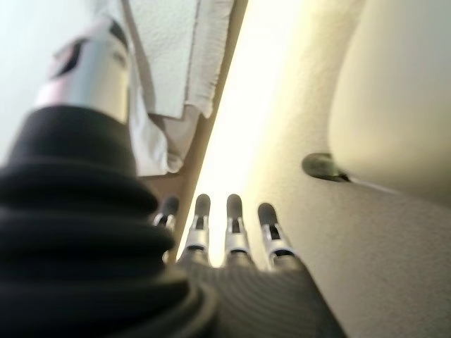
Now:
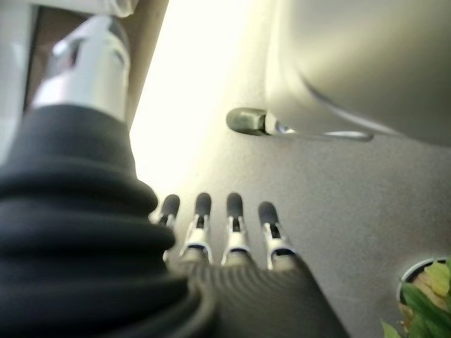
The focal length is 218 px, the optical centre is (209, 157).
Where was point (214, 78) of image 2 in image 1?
[248, 175]
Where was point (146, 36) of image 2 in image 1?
[195, 164]
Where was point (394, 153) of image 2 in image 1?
[437, 236]
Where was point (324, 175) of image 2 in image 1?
[369, 260]
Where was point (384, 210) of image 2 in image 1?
[440, 296]
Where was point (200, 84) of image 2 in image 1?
[237, 180]
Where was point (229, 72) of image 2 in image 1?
[260, 169]
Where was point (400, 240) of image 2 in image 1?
out of view
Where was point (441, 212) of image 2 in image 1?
out of view
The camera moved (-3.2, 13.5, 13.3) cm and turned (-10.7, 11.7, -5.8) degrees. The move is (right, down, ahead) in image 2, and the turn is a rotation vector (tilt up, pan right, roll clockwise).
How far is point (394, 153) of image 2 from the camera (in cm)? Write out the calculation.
In image 1: (437, 236)
Lens distortion: too large to triangulate
Depth: about 53.3 cm
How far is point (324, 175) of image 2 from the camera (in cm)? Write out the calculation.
In image 1: (369, 260)
Lens distortion: too large to triangulate
Depth: about 57.1 cm
